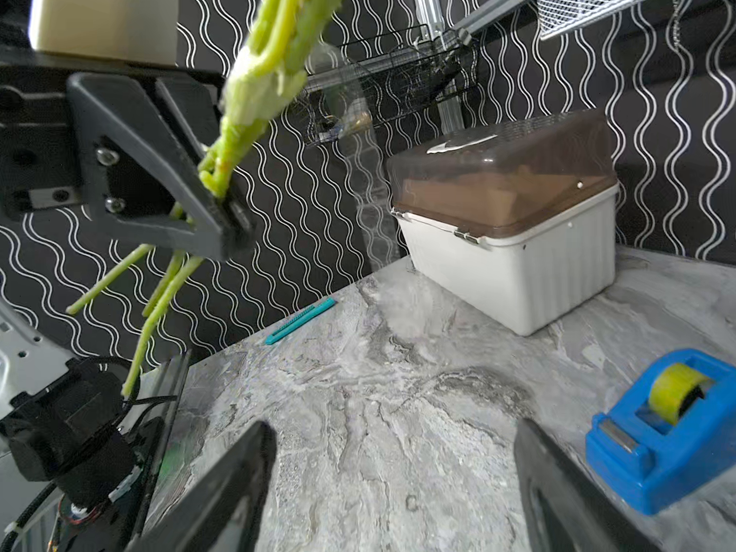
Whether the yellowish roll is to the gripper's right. Yes.
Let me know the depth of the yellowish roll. Estimated at 9.2 inches.
